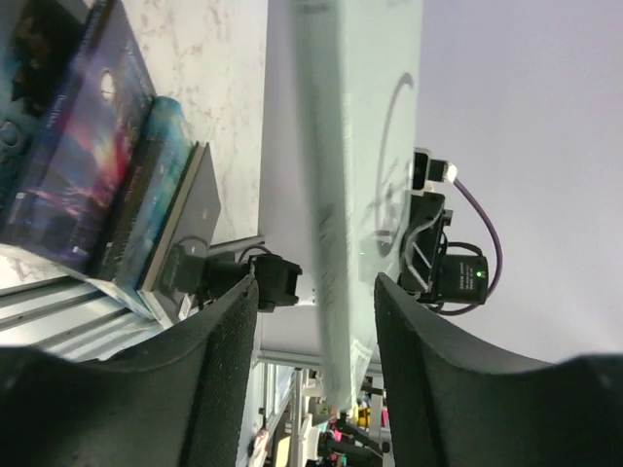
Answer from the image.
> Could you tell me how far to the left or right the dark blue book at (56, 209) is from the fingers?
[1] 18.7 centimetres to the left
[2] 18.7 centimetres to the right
[1] 18.7 centimetres to the left
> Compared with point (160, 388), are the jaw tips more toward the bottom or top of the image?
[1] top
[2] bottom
[1] top
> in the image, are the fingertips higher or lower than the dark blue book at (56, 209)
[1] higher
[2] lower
[2] lower
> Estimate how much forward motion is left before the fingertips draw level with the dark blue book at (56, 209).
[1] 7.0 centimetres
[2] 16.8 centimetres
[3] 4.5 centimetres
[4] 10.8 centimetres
[4] 10.8 centimetres
